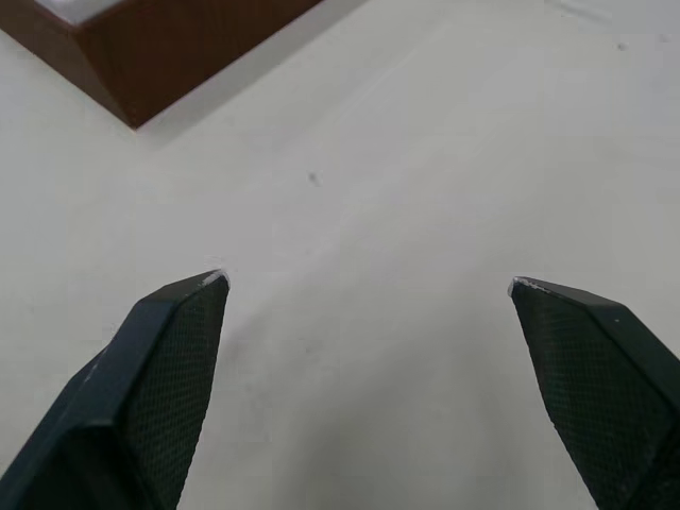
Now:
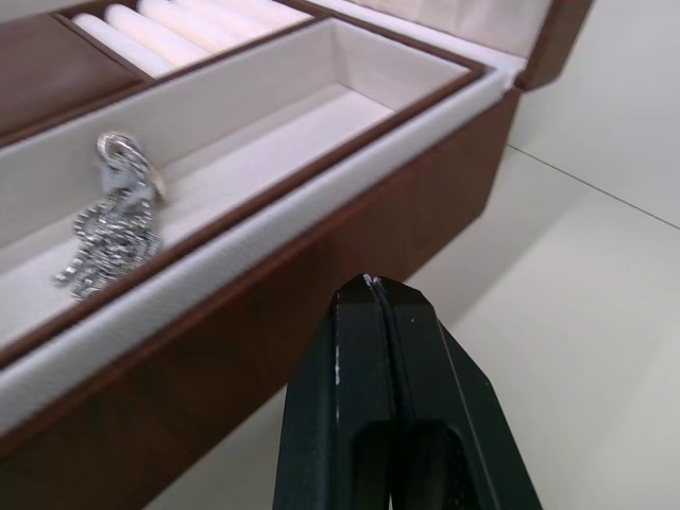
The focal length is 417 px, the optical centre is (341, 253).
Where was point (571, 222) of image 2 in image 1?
out of view
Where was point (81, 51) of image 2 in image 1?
out of view
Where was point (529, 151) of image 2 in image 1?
out of view
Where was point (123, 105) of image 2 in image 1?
out of view
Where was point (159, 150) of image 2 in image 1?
out of view
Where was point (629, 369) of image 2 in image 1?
[421, 28]
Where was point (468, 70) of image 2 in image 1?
out of view
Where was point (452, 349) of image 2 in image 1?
on the gripper
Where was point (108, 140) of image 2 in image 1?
out of view
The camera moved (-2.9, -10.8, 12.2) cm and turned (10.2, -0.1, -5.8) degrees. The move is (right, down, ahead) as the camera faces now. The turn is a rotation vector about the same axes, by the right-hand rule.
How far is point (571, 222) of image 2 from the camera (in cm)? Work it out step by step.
Match in image 1: out of view, so can't triangulate
Depth by eye ≈ 15.9 cm
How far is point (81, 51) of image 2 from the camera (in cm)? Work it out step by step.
Match in image 1: out of view, so can't triangulate
Depth by eye ≈ 13.6 cm
